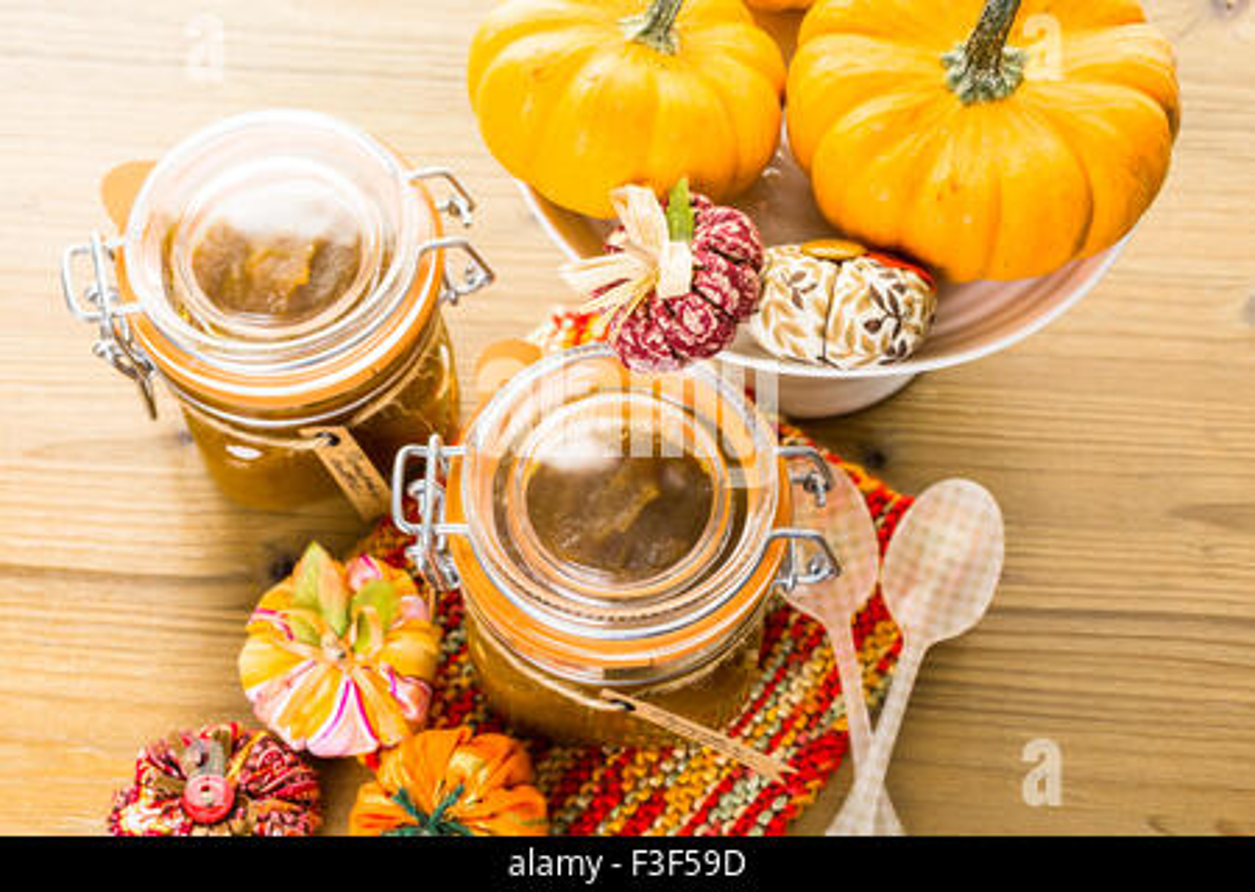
(1) Let me know whether the pumpkin butter in jar seen at 612,542 exceeds 8 centimeters in width.
Options: No | Yes
Solution: Yes
(2) Jaw opening for the fabric flower decoration seen at 341,656?
Options: 6.5 centimeters | 12.6 centimeters
Solution: 6.5 centimeters
(3) Roughly how long would you say the red fabric ornament seen at 218,787 is?
Options: 6.4 centimeters | 3.2 centimeters
Solution: 6.4 centimeters
(4) What is the longest dimension of the orange fabric pumpkin ornament seen at 450,790?
Options: 3.3 centimeters | 5.5 centimeters
Solution: 5.5 centimeters
